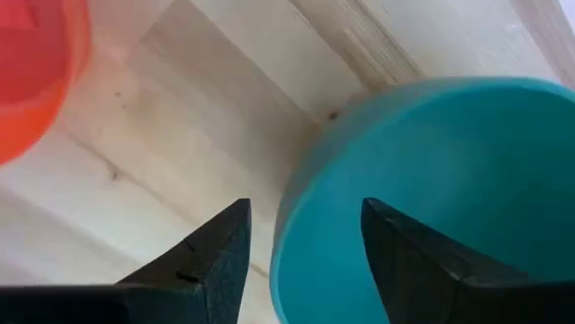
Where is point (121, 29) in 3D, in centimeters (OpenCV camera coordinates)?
(-7.8, -6.2, 15.4)

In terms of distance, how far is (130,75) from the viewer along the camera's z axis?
163 mm

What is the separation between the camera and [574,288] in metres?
0.042

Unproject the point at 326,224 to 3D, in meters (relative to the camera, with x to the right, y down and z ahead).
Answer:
(0.023, 0.038, 0.199)

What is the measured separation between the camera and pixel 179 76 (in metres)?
0.166

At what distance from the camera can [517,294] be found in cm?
4.9

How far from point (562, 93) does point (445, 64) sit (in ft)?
0.256

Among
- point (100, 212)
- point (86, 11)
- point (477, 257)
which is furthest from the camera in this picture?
point (100, 212)

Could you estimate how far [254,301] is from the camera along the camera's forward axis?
0.792 feet

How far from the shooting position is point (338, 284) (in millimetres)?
187

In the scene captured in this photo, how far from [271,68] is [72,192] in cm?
13.4

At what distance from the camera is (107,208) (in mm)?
194

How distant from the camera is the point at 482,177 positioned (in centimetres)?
18.9

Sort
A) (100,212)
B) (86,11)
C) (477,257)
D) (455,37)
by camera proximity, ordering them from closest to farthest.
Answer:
(477,257) → (86,11) → (455,37) → (100,212)

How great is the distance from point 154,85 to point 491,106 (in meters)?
0.162

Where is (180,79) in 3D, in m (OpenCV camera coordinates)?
(-0.054, -0.042, 0.167)

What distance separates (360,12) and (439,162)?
9.9 cm

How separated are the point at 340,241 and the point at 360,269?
2.0 cm

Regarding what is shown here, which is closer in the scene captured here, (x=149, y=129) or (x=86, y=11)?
(x=86, y=11)

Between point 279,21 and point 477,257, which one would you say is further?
point 279,21

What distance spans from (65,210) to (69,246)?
2.7 centimetres

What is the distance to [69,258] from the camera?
0.678ft

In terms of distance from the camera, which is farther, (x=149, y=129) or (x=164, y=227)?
(x=164, y=227)
